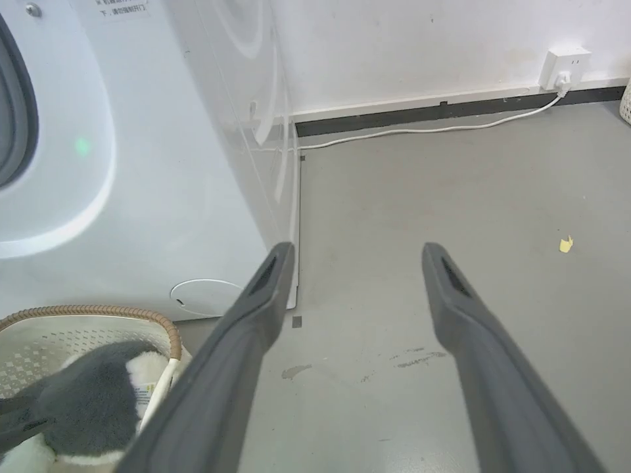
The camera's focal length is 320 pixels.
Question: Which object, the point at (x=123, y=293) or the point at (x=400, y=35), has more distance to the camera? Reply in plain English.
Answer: The point at (x=400, y=35).

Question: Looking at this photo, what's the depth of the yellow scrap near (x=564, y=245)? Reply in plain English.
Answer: Looks like 55.4 cm.

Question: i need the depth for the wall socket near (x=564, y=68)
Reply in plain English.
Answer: That's 72.0 cm.

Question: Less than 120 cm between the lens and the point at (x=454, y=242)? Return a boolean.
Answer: true

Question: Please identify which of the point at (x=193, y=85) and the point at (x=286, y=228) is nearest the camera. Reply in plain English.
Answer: The point at (x=193, y=85) is the nearer one.

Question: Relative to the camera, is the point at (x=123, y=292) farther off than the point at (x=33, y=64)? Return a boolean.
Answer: true

